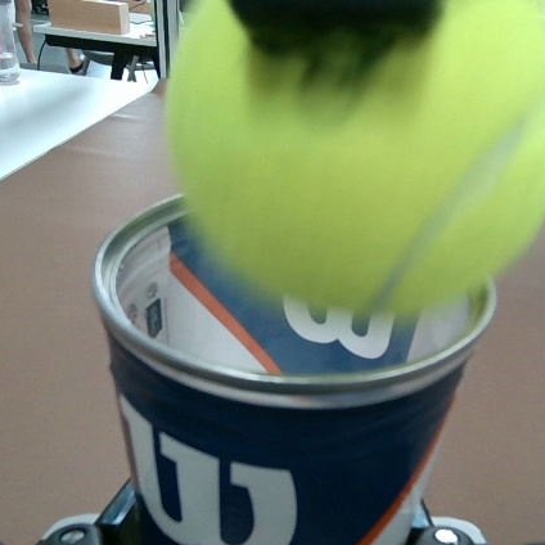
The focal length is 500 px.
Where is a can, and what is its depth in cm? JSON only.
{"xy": [282, 420], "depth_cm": 7.8}
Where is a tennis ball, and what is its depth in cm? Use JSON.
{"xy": [384, 185], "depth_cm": 8.0}
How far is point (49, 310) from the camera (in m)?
0.407
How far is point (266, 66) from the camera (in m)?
0.079
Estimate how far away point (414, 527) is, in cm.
11.9
